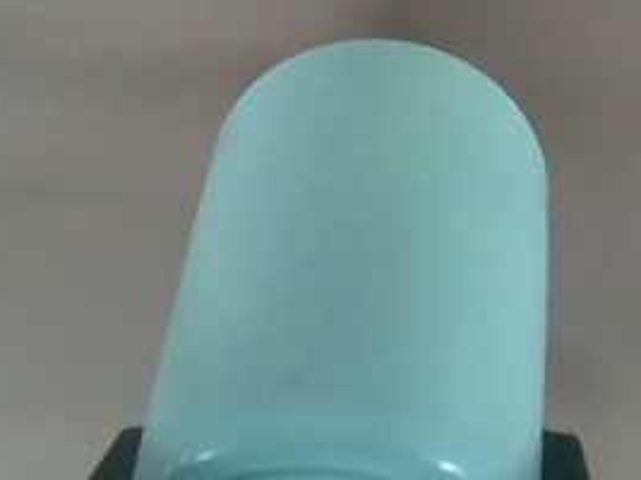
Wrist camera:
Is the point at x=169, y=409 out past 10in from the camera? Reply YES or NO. NO.
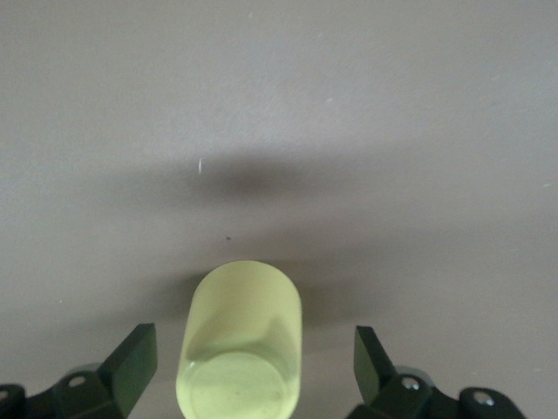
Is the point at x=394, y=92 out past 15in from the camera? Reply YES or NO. NO.
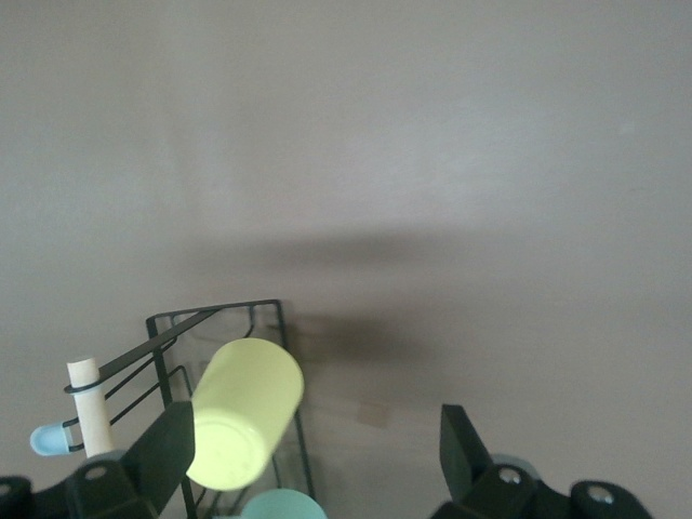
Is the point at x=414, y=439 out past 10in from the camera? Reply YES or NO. YES.
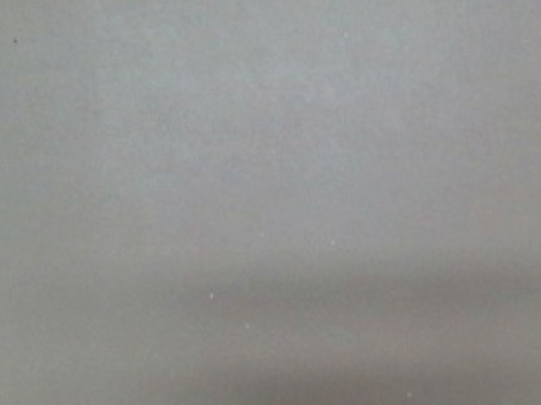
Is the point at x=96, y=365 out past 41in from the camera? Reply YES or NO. NO.
